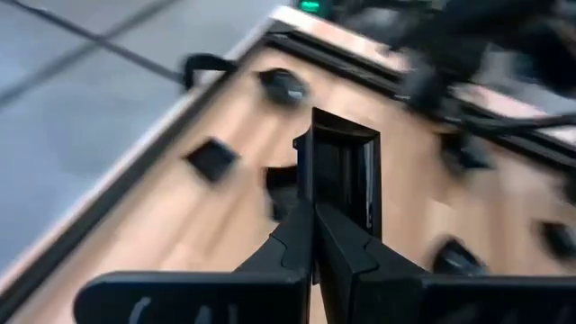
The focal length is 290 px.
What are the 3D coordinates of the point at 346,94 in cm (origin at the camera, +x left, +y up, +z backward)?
(-11.3, 14.3, -59.1)

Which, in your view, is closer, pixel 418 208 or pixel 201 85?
pixel 418 208

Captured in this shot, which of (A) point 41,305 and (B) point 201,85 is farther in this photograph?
(B) point 201,85

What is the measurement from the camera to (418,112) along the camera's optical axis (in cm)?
59.7

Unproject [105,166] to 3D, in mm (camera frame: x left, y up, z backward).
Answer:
(892, -8, -1400)

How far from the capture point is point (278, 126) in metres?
0.508

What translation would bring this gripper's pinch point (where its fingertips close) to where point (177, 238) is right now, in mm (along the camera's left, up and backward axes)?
(153, -75, -260)

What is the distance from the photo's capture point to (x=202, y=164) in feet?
1.409

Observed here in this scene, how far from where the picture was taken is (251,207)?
412mm

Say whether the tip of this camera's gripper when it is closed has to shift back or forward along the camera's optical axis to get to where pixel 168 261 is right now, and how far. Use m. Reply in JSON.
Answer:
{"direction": "forward", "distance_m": 0.242}

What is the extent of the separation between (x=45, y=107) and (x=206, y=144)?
1.624 m

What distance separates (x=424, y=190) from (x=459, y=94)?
10.62 inches

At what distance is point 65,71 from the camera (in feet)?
5.596

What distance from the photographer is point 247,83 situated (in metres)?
0.557

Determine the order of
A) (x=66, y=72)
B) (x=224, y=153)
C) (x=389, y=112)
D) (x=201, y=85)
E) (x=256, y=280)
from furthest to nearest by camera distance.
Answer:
1. (x=66, y=72)
2. (x=389, y=112)
3. (x=201, y=85)
4. (x=224, y=153)
5. (x=256, y=280)

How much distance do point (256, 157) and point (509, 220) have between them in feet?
1.409

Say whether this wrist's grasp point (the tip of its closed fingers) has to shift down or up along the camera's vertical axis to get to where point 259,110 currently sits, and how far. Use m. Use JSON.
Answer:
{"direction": "up", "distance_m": 0.116}

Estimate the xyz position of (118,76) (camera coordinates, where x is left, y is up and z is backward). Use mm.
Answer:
(1046, 533, -1759)

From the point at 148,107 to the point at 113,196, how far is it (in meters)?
1.461

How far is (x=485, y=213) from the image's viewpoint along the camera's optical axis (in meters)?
0.476

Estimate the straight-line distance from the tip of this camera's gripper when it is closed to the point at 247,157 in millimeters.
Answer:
359

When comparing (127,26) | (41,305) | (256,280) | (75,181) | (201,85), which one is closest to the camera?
(256,280)

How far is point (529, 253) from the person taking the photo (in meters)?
0.447

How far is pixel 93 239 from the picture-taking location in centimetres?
35.0

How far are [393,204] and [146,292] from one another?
0.461 metres

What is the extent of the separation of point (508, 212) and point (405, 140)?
20.5 centimetres

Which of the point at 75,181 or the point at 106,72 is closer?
the point at 75,181
